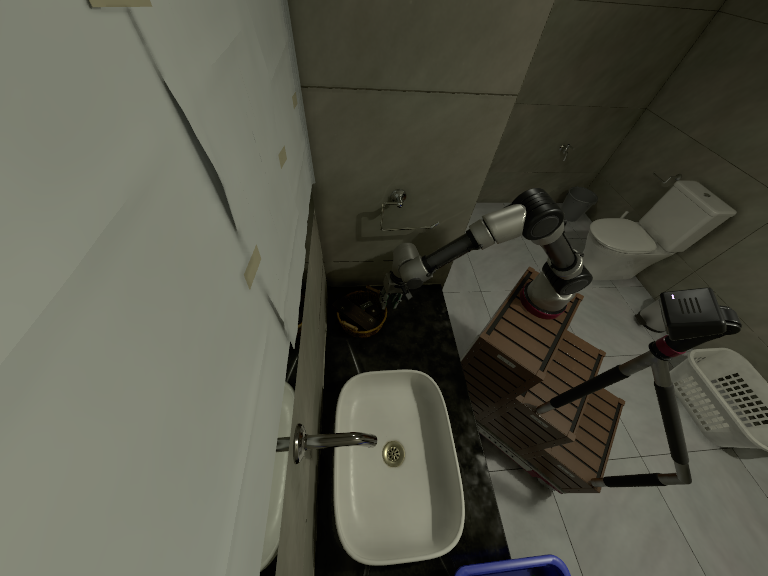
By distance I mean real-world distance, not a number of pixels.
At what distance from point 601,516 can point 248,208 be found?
7.076 ft

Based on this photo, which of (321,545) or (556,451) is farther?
(556,451)

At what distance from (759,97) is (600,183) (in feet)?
3.722

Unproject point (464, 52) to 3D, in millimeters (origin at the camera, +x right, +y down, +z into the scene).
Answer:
(177, -519, 608)

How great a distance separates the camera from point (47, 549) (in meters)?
0.111

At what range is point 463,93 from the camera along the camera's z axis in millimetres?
674

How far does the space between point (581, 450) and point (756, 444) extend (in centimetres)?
108.8

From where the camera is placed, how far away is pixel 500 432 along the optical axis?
57.19 inches

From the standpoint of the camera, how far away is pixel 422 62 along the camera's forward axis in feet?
2.023

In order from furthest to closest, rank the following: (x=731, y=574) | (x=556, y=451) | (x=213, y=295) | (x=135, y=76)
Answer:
(x=731, y=574) > (x=556, y=451) > (x=213, y=295) > (x=135, y=76)

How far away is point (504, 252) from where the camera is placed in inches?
102.19

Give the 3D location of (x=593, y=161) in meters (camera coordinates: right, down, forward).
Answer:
(2.084, -1.258, 2.745)

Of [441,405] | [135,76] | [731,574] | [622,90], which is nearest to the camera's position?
[135,76]

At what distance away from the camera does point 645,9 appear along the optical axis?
73.25 inches

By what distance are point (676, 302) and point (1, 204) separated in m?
0.912

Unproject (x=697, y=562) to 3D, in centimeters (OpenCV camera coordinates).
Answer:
(155.3, 136.0, 136.7)

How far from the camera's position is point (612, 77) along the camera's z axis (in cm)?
216.8

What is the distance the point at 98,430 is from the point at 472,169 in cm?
91.9

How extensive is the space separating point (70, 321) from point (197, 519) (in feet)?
0.604

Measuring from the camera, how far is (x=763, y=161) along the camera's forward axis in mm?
1708

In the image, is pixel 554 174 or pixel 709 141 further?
pixel 554 174

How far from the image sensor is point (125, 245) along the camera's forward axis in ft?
0.501

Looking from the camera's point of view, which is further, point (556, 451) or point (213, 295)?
point (556, 451)
